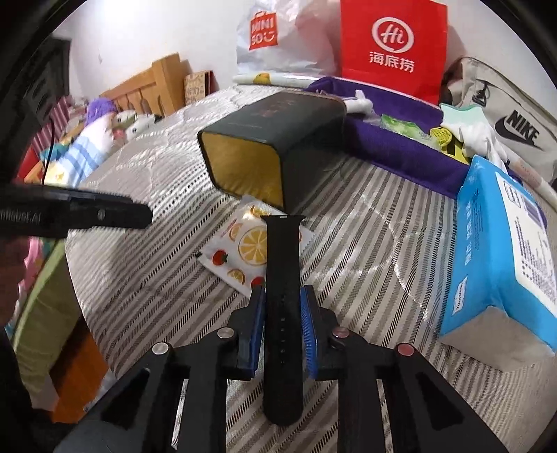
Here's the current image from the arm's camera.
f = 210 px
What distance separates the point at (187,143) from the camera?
About 26.4 centimetres

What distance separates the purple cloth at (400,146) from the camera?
About 17.2 centimetres

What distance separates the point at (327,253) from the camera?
About 14.4 centimetres

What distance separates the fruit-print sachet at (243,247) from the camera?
About 14.8 centimetres

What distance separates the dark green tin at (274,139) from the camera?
About 12.1 centimetres

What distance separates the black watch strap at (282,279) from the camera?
About 13.0 centimetres

